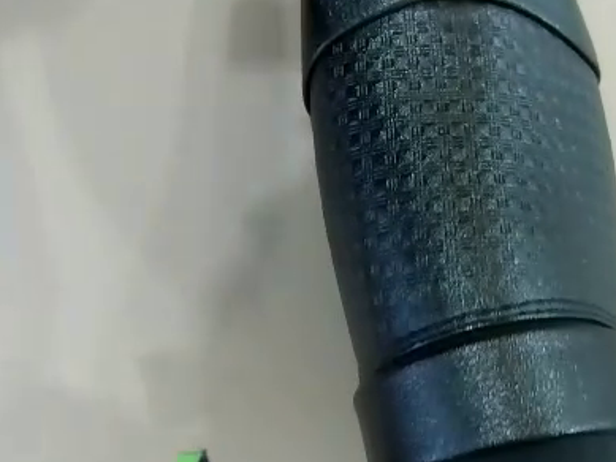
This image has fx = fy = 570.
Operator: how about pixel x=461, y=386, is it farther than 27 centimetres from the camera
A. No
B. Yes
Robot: A
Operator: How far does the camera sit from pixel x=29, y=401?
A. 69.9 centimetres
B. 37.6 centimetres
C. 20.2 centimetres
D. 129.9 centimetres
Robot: C
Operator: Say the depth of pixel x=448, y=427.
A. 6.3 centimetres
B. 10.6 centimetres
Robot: B
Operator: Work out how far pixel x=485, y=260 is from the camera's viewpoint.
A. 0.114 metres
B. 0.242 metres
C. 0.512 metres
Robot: A
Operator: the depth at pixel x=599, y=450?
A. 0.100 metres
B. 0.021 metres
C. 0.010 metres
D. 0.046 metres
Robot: A
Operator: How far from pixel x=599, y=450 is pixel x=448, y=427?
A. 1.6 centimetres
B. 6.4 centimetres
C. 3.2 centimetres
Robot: C
